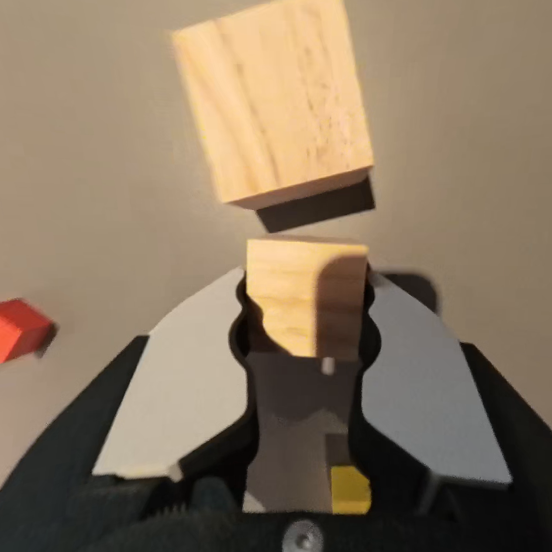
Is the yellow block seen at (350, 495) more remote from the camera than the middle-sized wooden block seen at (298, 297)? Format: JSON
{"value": true}
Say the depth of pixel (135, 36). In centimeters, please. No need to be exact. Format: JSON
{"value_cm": 16}
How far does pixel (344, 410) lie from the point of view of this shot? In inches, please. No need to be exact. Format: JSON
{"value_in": 7}
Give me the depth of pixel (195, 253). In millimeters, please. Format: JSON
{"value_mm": 174}
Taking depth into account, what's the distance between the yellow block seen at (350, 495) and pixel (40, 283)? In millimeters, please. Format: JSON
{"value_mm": 184}
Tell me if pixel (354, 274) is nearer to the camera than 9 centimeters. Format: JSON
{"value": false}
